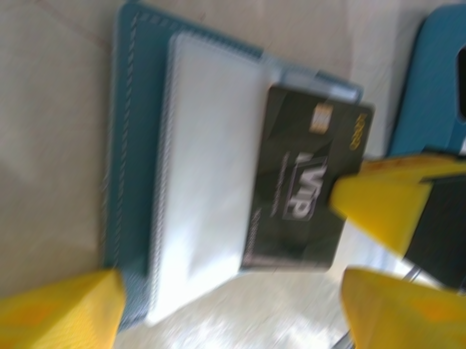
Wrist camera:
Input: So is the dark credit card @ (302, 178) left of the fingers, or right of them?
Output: Right.
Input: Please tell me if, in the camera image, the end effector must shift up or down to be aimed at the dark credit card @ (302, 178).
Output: Up.
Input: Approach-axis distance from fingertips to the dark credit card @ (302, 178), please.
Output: Around 50 mm.
